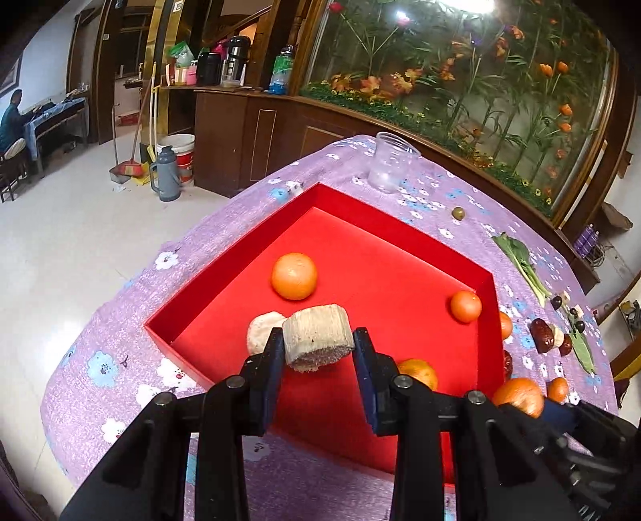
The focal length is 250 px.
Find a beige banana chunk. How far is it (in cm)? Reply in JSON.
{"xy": [317, 335], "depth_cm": 10.1}
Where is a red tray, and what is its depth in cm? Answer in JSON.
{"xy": [395, 279], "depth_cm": 23.4}
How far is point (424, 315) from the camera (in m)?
0.210
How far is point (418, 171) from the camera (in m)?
0.514
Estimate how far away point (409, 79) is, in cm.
92.0
